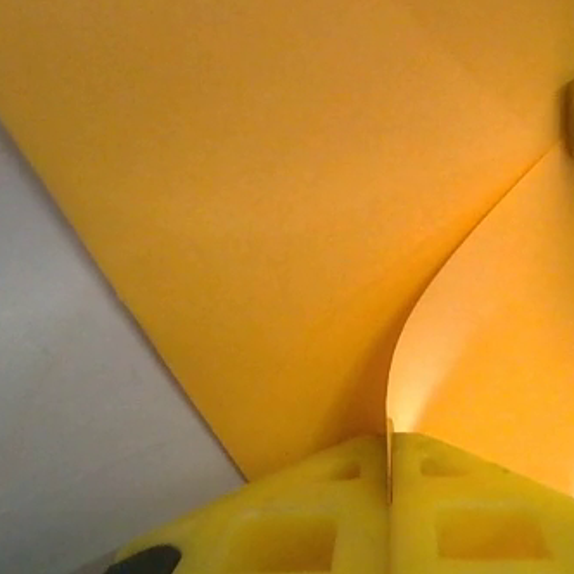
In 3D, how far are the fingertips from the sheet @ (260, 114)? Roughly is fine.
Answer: approx. 51 mm
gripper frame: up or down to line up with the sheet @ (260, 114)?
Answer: up
